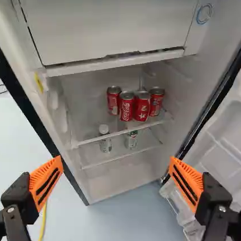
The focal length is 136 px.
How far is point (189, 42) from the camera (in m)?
0.33
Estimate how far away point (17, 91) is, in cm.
20.5
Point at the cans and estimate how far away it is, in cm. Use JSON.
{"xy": [141, 106], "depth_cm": 47.0}
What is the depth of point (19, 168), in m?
0.80
